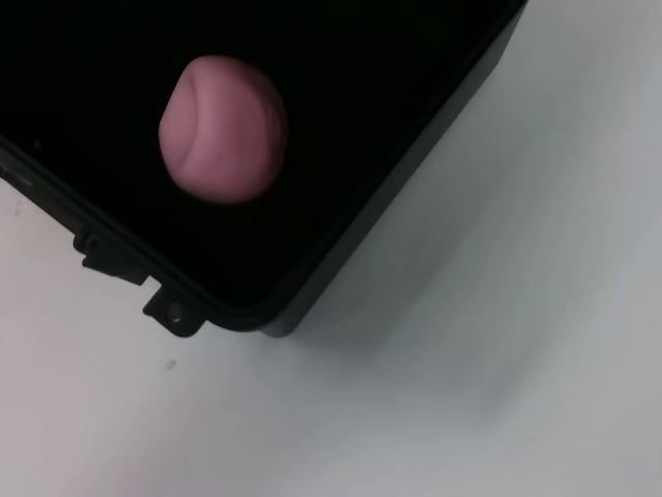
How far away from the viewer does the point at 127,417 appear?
30.6 cm

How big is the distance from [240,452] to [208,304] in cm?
11.5

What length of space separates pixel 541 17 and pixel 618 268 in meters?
0.13

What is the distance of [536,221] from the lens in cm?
31.5

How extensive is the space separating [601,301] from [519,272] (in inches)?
1.58

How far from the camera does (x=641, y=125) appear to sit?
0.32m

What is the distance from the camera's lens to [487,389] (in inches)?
11.89

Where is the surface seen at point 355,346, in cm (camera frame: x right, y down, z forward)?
(2.0, 5.0, 30.7)

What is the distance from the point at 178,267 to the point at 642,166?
0.768 ft

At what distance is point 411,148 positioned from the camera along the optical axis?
0.766 feet

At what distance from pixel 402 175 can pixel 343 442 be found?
126mm

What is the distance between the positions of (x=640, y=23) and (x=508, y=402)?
0.671 ft

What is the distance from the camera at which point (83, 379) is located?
0.31 meters

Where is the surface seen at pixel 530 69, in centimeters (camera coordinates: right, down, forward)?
(10.9, -8.8, 32.8)

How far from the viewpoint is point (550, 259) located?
1.024 feet

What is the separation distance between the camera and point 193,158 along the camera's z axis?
0.897ft

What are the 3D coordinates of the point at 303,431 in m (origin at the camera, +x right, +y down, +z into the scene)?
(-0.005, 0.088, 0.301)

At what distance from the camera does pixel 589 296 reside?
0.31m
